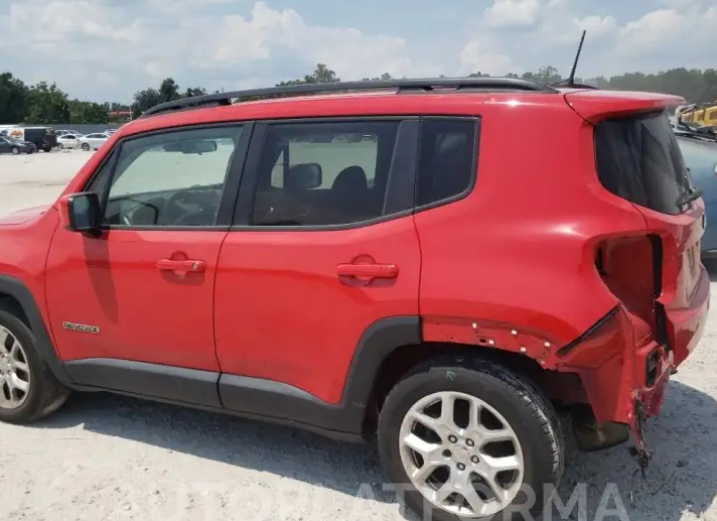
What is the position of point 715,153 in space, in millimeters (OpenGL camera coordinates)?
(3514, 1051, -6765)

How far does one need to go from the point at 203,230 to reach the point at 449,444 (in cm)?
157

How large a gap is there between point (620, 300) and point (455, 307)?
25.5 inches

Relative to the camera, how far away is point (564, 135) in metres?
2.75

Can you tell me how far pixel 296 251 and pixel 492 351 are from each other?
97 centimetres

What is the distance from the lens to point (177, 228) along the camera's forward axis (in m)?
3.55

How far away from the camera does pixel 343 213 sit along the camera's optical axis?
10.2 ft

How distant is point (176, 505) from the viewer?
3.30 m

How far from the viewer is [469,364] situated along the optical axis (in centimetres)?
287

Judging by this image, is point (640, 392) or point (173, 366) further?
point (173, 366)

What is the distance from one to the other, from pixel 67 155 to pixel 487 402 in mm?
51071

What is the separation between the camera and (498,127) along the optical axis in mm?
2852

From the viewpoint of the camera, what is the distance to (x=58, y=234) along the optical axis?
388 centimetres

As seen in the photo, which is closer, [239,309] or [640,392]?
[640,392]

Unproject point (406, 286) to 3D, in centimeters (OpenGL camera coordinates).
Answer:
(20, -11, -288)

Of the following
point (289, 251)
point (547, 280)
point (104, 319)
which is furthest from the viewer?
point (104, 319)

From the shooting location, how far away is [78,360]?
390cm

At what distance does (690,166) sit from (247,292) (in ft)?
17.1

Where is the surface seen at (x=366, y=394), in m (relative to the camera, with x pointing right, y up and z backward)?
(0.03, -0.59, -3.08)

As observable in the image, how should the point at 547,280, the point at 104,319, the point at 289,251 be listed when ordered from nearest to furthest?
the point at 547,280 → the point at 289,251 → the point at 104,319

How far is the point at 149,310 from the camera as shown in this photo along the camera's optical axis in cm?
357

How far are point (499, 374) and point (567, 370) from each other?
270mm

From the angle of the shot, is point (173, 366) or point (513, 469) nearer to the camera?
point (513, 469)
